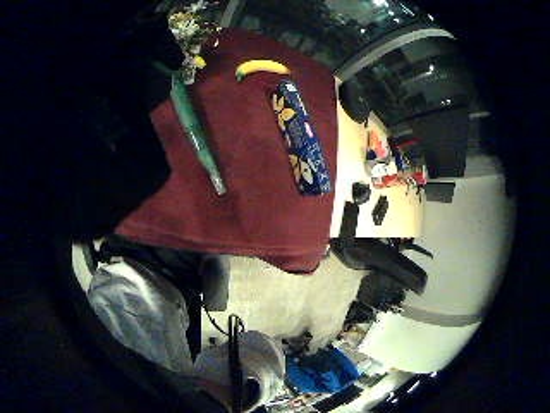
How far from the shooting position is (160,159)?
0.607ft

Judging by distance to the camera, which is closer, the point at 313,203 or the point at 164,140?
the point at 164,140

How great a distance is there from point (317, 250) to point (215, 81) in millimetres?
477

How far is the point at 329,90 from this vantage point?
0.36m

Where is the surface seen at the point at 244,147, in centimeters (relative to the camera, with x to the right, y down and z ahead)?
(-6.5, -8.2, 25.4)

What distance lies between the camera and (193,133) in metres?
0.20

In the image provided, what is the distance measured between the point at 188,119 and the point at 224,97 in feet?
0.32

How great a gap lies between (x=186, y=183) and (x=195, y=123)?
111mm

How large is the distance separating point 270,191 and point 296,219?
0.09 meters

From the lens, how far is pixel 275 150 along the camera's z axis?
27.8 centimetres

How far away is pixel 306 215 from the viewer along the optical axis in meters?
0.30

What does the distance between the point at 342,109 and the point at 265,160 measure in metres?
0.35

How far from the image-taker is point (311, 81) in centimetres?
33.1

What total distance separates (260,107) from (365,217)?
45.3cm

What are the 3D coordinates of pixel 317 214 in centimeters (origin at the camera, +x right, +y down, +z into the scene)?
(9.6, 6.3, 31.2)

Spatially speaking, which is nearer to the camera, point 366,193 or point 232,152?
point 232,152

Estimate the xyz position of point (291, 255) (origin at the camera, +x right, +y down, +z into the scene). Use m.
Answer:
(0.033, 0.164, 0.301)

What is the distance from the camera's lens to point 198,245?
21.5cm

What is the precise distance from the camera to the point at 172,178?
0.20 m

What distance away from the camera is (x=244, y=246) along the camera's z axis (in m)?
0.25
